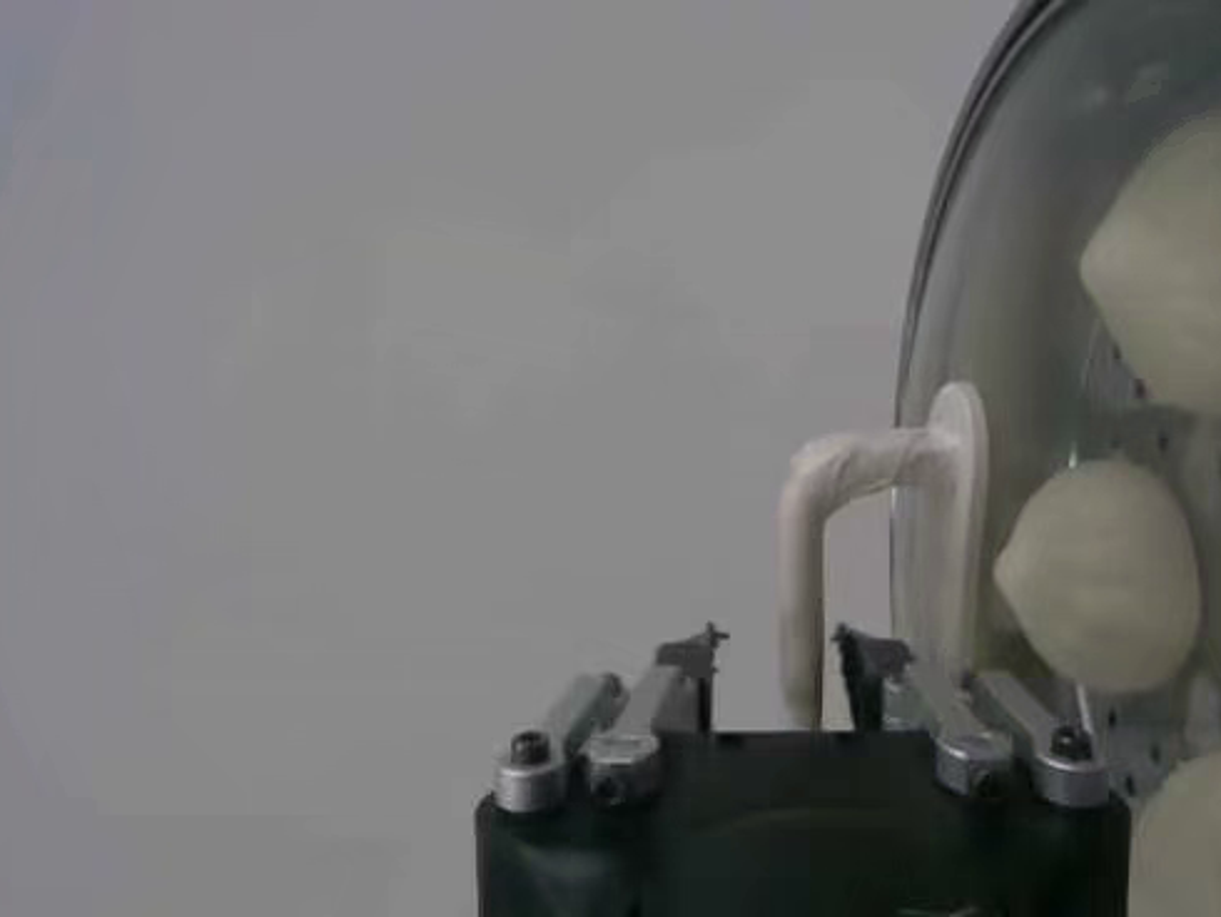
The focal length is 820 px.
(1) Judging by the image, how wide do you think the cream-white round steamed baozi at (1097, 581) is in m?
Solution: roughly 0.058 m
(2) Tell me how far into the scene the cream-white round steamed baozi at (1097, 581) sits, measured from the camera. [m]
Solution: roughly 0.249 m
